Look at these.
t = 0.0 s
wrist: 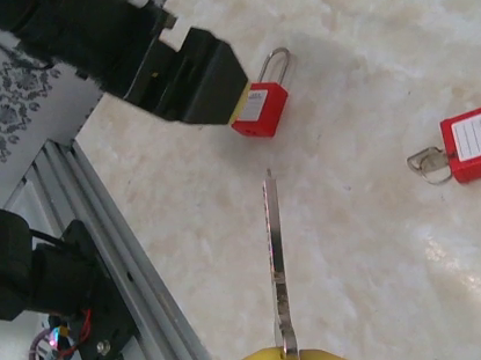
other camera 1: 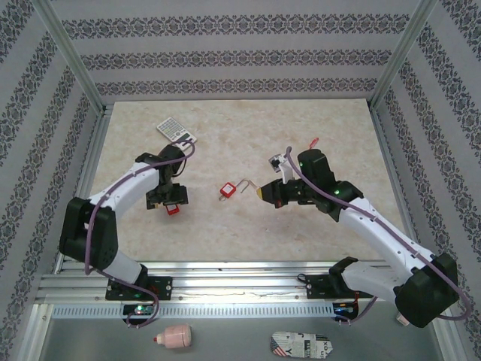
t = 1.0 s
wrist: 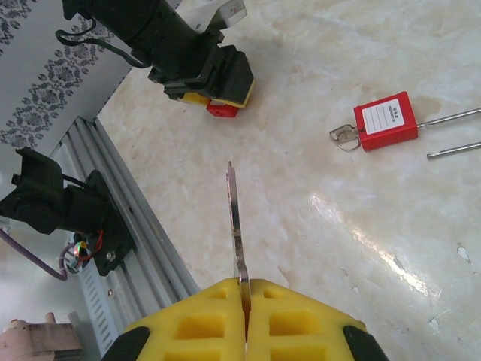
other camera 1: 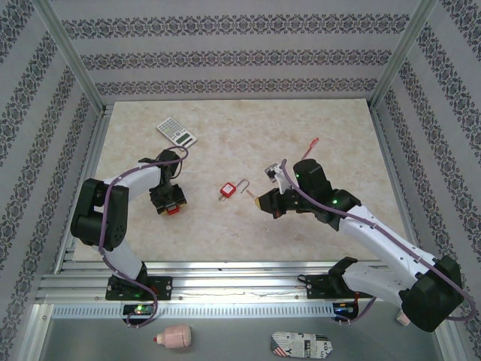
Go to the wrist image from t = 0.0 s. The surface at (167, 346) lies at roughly 0.403 m from the camera.
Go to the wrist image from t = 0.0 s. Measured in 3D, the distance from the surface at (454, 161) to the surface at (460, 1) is 0.141 m.
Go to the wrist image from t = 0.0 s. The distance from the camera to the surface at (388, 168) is 0.318 m.
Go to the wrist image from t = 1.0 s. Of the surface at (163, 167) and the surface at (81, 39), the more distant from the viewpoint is the surface at (81, 39).
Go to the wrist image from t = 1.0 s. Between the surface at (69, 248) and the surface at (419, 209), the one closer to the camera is the surface at (419, 209).
